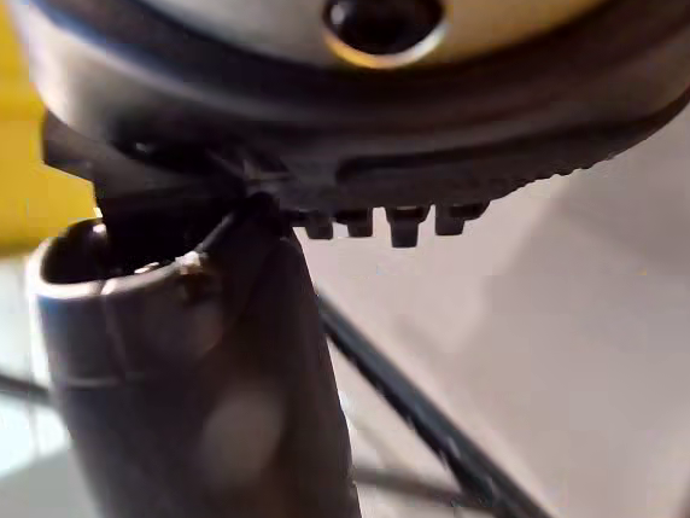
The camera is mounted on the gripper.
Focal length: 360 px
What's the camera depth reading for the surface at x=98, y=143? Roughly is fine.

6 centimetres.

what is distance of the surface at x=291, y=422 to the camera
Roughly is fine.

7 centimetres.

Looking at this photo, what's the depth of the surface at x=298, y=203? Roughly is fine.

8 centimetres.

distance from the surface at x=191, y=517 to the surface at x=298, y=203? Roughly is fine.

6 centimetres.

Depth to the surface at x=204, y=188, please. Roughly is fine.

6 centimetres.

